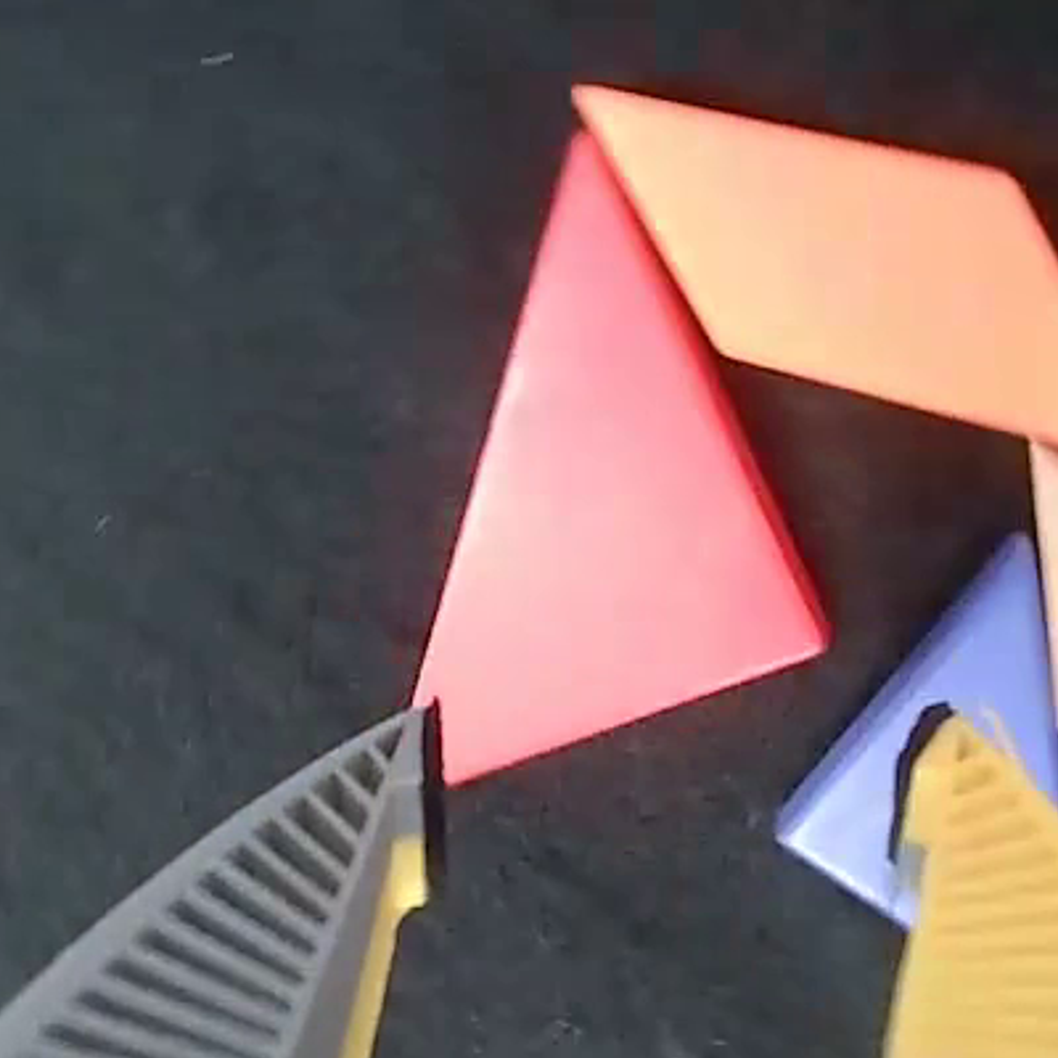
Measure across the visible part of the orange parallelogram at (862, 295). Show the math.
Physical span: about 2.6 cm
Edges: (838, 386), (902, 148)
Apparent span = sqrt((902 - 838)^2 + (386 - 148)^2) = 246 px
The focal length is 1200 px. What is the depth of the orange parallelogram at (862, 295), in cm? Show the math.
Depth = focal length * physical span / apparent span = 1200 * 2.6 / 246 = 12.7 cm
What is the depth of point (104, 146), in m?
0.172
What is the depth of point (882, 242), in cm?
13.3
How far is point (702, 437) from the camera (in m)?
0.147
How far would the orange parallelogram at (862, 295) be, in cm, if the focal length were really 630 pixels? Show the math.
Depth = focal length * physical span / apparent span = 630 * 2.6 / 246 = 6.7 cm
